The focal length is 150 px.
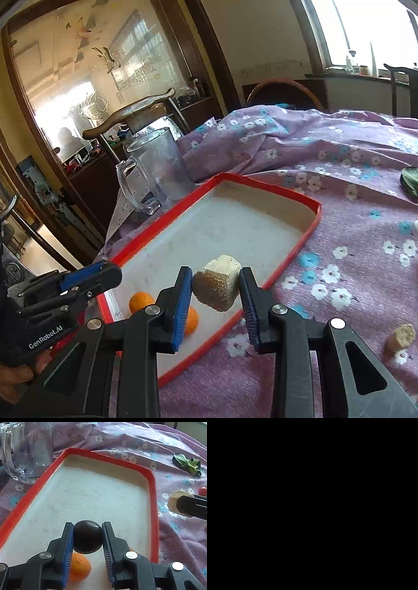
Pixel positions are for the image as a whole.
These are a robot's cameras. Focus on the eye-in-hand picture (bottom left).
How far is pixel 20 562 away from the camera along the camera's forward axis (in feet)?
0.562

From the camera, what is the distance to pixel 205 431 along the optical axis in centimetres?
134.5

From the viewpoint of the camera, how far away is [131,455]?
393 millimetres

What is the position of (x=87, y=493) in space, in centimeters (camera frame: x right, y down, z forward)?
(-3.0, -2.3, 28.4)

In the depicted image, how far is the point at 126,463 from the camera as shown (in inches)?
13.26

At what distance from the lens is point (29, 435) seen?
0.206m

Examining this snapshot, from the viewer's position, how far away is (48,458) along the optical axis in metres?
0.266

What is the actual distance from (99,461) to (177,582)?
31.7 cm

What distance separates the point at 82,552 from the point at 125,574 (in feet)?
0.189

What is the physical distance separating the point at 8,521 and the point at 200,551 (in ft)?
1.067

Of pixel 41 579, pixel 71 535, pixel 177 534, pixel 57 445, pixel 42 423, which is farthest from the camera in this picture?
pixel 57 445

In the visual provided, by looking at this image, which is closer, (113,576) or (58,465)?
(113,576)

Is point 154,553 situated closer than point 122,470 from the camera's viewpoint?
Yes

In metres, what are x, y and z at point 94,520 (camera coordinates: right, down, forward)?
(-0.014, 0.023, 0.247)

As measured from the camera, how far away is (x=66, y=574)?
7.7 centimetres

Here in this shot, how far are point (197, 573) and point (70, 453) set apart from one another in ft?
1.176

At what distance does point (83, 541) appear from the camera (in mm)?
120
